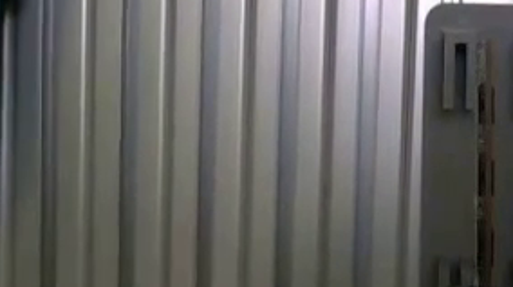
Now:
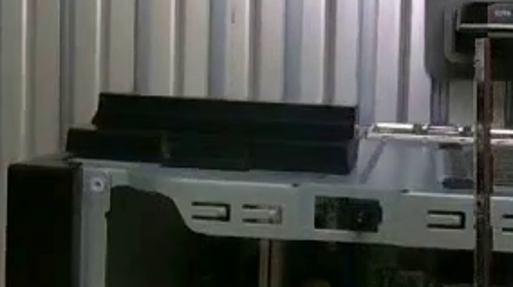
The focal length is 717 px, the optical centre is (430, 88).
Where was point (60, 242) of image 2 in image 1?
out of view
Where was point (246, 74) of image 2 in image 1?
out of view
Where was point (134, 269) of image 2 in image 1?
out of view
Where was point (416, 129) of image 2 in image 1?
out of view
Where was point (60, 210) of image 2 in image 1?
out of view
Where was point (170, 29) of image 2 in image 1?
out of view
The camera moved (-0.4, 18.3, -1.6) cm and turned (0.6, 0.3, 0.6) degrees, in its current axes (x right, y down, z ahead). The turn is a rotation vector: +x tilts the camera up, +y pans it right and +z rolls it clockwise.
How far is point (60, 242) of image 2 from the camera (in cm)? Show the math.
Same point in image 1: out of view, so can't triangulate
Depth ≈ 21.0 cm
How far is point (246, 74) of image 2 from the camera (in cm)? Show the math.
Same point in image 1: out of view, so can't triangulate
Depth ≈ 37.5 cm
